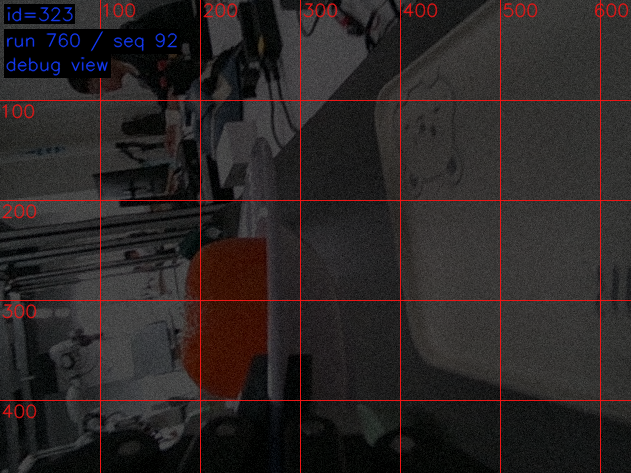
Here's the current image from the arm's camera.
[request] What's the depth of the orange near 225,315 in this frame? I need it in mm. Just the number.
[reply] 198
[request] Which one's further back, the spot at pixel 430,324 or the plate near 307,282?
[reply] spot at pixel 430,324
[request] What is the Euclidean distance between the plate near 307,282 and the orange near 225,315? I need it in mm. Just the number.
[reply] 35
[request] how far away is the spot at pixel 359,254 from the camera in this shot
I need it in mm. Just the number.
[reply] 672
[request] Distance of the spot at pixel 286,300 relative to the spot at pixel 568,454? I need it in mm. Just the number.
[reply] 295
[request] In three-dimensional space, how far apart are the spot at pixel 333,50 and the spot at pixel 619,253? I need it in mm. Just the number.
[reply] 482
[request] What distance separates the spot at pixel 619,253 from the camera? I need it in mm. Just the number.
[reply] 308
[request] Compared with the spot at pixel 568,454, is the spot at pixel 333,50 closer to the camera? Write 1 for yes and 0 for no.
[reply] 0
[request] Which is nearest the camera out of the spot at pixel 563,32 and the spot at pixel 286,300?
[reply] spot at pixel 286,300
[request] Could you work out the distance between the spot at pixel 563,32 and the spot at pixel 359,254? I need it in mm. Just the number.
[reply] 392
